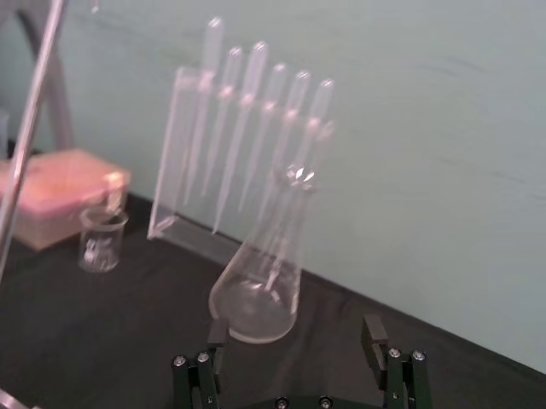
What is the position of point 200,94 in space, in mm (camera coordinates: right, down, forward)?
(-76, -116, 334)

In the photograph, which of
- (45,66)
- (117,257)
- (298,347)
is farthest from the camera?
(117,257)

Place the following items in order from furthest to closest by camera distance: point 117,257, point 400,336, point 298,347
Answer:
point 400,336 > point 117,257 > point 298,347

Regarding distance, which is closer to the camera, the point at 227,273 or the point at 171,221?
the point at 227,273

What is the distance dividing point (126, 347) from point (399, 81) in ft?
1.770

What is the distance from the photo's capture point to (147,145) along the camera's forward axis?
0.737 metres

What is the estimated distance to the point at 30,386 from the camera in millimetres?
214

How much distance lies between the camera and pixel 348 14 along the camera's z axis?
1.787 feet

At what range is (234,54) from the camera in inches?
12.47

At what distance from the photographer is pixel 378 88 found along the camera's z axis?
0.565 m

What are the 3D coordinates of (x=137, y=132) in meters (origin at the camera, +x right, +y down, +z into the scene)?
(-0.304, -0.170, 0.735)

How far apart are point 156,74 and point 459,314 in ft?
2.510

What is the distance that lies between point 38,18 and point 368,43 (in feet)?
1.482

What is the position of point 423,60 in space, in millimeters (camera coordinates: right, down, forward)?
(236, -240, 533)

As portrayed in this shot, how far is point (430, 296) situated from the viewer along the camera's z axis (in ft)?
2.125

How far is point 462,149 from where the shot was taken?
1.822 feet

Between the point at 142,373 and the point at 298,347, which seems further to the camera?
the point at 298,347

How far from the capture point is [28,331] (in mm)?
246

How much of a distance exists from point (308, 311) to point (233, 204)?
0.351 metres

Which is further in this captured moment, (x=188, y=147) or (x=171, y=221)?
(x=171, y=221)

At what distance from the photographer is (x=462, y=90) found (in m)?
0.530

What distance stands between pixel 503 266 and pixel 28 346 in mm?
680

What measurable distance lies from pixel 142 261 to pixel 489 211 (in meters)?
0.553
